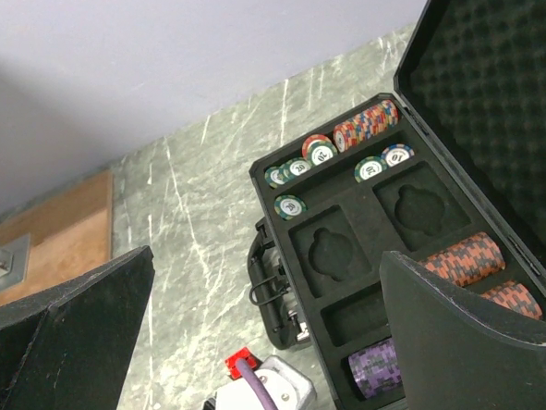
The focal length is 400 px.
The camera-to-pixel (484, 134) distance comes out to 407 millimeters.
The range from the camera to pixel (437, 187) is 430 millimeters.
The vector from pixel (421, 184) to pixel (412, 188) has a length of 11 millimeters.
